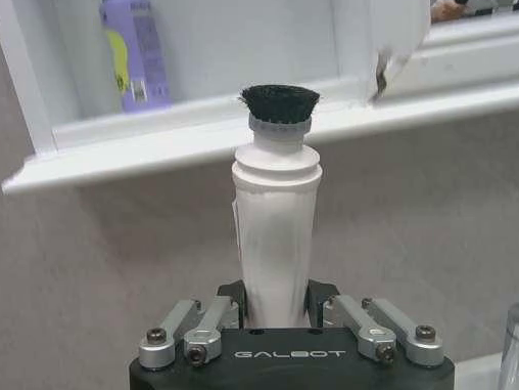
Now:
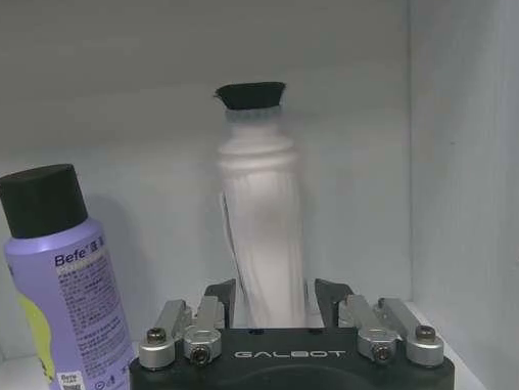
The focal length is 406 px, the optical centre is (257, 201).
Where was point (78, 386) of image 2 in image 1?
[141, 88]
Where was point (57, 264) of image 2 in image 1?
[131, 8]
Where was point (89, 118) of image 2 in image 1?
out of view
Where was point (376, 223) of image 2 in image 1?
[312, 20]
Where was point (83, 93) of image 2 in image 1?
out of view
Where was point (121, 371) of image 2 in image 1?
[164, 88]
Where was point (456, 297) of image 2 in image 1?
[352, 35]
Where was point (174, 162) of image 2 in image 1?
out of view
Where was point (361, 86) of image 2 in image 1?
out of view
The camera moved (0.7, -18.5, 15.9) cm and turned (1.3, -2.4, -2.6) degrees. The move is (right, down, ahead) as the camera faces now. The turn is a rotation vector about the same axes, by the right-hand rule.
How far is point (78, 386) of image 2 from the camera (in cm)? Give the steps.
In image 1: (141, 88)
Lens distortion: small
Corrected for the turn = (141, 88) rotated by (-1.3, 2.4, 2.6) degrees = (165, 94)
Parallax in y = 94 − 386 = -292 px
Pixels from centre = 94 − 201 = -107 px
Depth = (focal length × move down − pixels from centre × move ahead) / parallax = (406 × (-18.5) − (-107) × 15.9) / (-292) = (-7511 − (-1701.3)) / (-292) = -5809.7 / (-292) = 19.9 cm
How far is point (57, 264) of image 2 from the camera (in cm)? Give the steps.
In image 1: (131, 8)
Lens distortion: small
Corrected for the turn = (131, 8) rotated by (-1.3, 2.4, 2.6) degrees = (159, 16)
Parallax in y = 16 − 264 = -248 px
Pixels from centre = 16 − 201 = -185 px
Depth = (focal length × move down − pixels from centre × move ahead) / parallax = (406 × (-18.5) − (-185) × 15.9) / (-248) = (-7511 − (-2941.5)) / (-248) = -4569.5 / (-248) = 18.4 cm
